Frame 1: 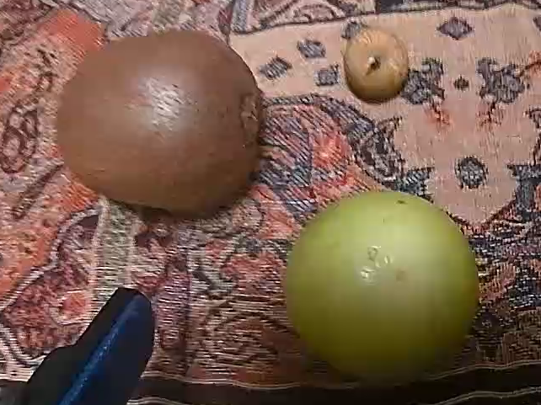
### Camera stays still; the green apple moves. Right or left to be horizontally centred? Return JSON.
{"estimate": "left"}

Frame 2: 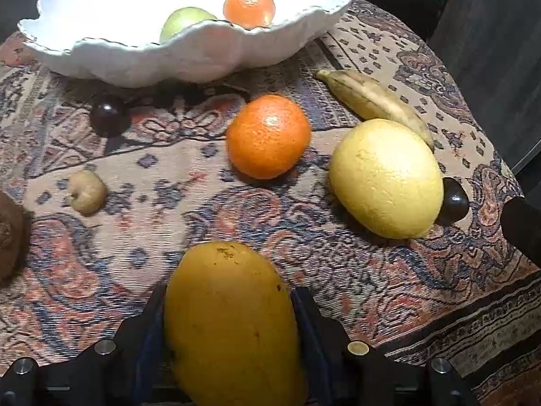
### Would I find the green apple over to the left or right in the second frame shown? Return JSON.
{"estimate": "left"}

